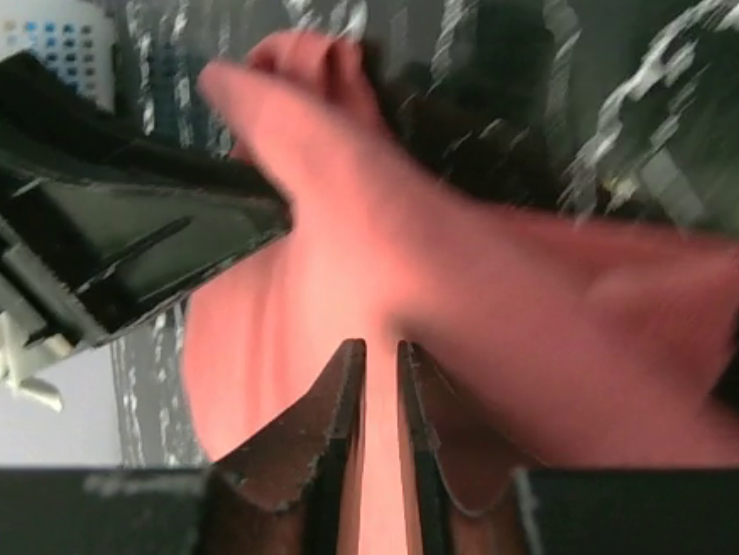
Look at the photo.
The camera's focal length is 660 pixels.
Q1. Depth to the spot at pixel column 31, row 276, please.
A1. Along the camera's viewing axis, the spot at pixel column 31, row 276 is 22.8 centimeters out.

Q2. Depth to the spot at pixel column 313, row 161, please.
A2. Along the camera's viewing axis, the spot at pixel column 313, row 161 is 20.2 centimeters out.

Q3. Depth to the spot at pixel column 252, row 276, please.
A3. Along the camera's viewing axis, the spot at pixel column 252, row 276 is 24.6 centimeters out.

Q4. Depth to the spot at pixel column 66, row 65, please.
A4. Along the camera's viewing axis, the spot at pixel column 66, row 65 is 50.5 centimeters out.

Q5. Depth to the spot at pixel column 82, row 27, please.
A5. Along the camera's viewing axis, the spot at pixel column 82, row 27 is 50.7 centimeters out.

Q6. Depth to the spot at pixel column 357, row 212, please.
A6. Along the camera's viewing axis, the spot at pixel column 357, row 212 is 18.1 centimeters out.

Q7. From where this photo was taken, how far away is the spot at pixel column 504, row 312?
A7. By my estimate, the spot at pixel column 504, row 312 is 14.3 centimeters from the camera.

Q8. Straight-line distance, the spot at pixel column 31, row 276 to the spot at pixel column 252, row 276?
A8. Measured in 3D, the distance from the spot at pixel column 31, row 276 to the spot at pixel column 252, row 276 is 7.5 centimeters.

